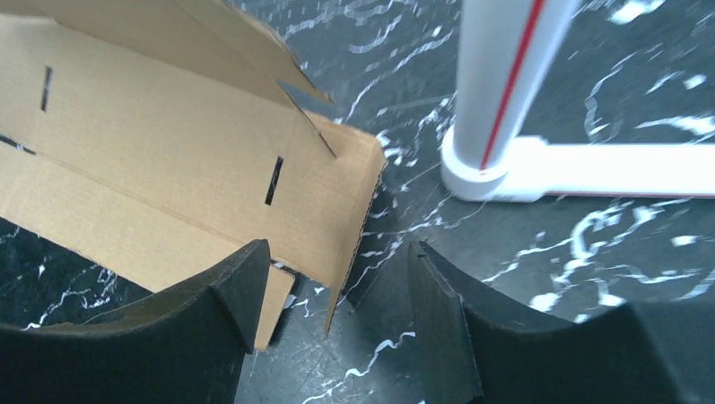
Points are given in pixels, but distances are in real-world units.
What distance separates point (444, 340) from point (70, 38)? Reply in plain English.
approx 11.6 inches
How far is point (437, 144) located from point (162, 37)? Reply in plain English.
6.3 inches or so.
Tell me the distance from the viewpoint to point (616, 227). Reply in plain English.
It's about 8.0 inches away.
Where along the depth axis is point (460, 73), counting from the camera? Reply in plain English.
The depth is 4.8 inches.
